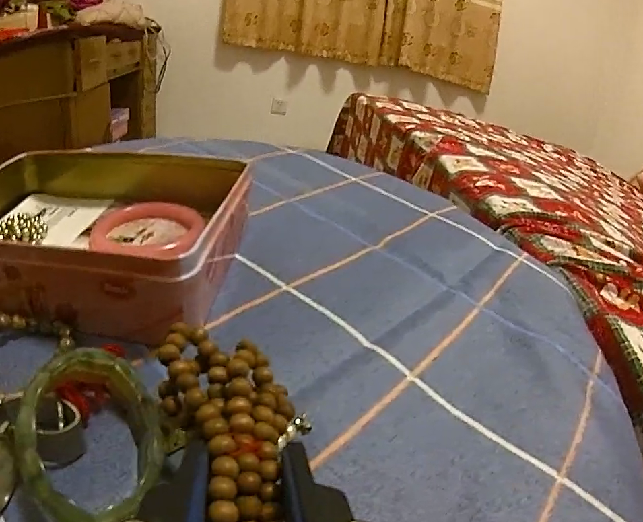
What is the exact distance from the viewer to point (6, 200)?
26.9 cm

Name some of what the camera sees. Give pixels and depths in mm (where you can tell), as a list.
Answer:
- blue checked tablecloth (388, 321): 233 mm
- pink tin (78, 267): 164 mm
- green bangle (92, 436)

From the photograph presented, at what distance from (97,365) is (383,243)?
231 millimetres

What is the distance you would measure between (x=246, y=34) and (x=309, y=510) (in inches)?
91.27

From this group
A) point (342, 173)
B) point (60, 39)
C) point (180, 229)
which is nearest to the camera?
point (180, 229)

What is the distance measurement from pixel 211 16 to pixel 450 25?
130.2cm

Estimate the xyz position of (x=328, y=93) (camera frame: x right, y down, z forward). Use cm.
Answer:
(7.8, -98.2, 227.4)

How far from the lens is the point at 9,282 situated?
168 millimetres

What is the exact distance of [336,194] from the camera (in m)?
0.385

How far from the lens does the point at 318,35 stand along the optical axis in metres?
2.016

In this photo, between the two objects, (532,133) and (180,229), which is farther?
(532,133)

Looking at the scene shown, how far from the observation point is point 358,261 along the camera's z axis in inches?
11.37

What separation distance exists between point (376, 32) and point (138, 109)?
4.294 feet

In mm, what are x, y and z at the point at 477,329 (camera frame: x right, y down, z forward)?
(98, 38, 241)

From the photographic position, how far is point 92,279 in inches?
6.55

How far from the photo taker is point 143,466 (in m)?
0.122

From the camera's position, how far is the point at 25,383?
0.476 feet

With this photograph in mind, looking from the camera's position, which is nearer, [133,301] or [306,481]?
[306,481]
